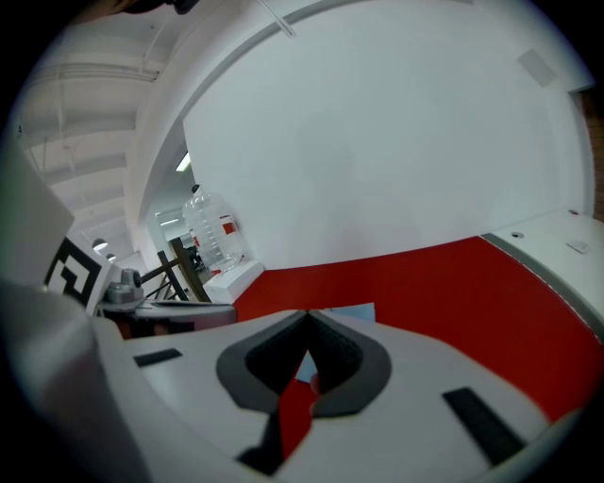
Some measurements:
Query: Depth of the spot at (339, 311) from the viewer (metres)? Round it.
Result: 0.37
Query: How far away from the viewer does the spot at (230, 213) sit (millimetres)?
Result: 836
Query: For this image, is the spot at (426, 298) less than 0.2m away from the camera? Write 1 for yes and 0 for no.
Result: 0
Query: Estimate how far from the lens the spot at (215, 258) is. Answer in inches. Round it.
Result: 28
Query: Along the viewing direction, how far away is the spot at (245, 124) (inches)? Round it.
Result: 24
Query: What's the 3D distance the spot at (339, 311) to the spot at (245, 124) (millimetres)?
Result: 943
